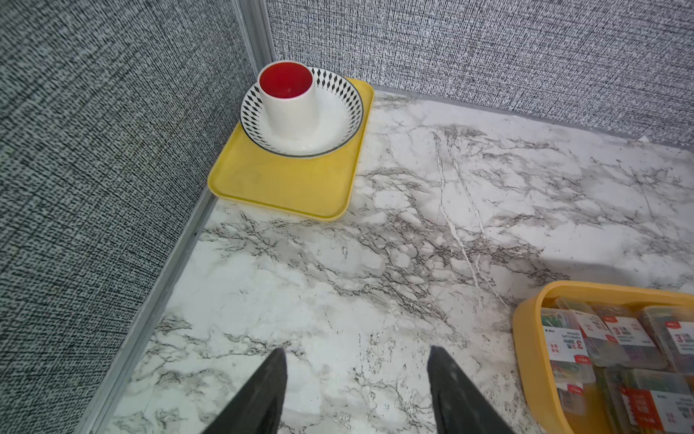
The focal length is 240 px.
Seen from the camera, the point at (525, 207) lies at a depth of 39.6 cm.
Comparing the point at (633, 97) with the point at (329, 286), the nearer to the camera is the point at (329, 286).
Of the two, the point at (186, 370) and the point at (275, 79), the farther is the point at (275, 79).
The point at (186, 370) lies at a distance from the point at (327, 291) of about 17.7 cm.
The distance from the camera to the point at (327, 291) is 32.0 cm.
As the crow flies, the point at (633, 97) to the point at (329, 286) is 64.8 cm.
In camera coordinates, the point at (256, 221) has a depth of 35.5 cm.
